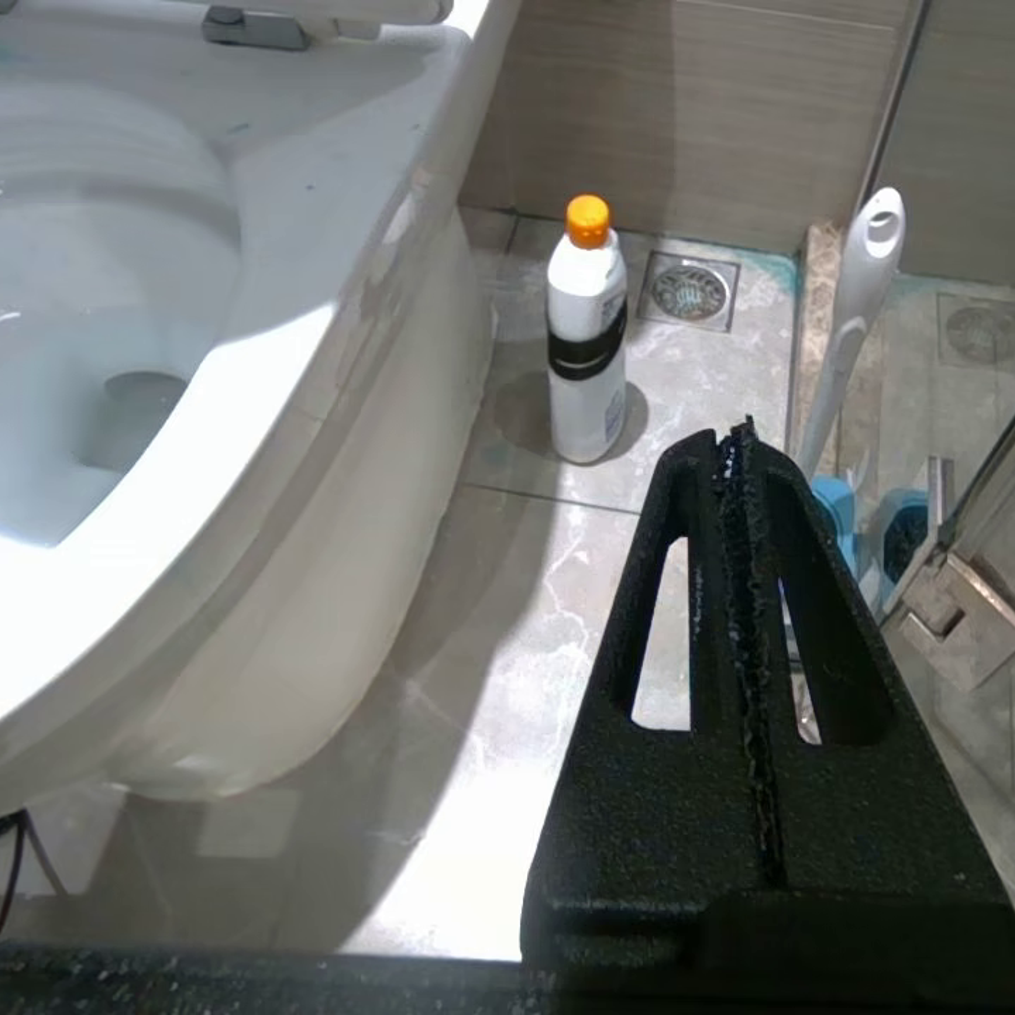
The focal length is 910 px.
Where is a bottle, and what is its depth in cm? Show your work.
Pixel: (584, 305)
Edge pixels: (549, 329), (625, 329)
Size in pixels = 625 − 549 = 76 px
Actual size ≈ 5.9 cm
Distance from the camera = focal length × actual size / size in pixels = 910 × 5.9 / 76 = 70.6 cm
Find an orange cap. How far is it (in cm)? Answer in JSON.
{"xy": [591, 216], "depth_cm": 63.1}
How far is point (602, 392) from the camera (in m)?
0.730
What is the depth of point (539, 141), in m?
0.884
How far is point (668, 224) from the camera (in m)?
0.944
